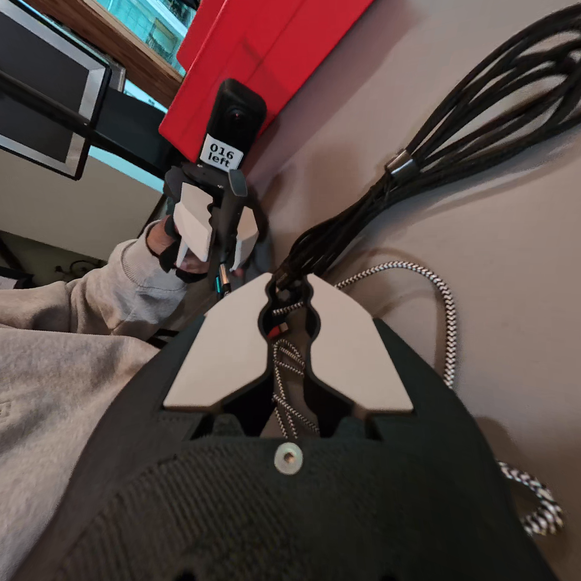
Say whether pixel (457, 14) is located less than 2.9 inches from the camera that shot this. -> no
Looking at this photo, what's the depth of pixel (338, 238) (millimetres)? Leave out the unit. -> 162
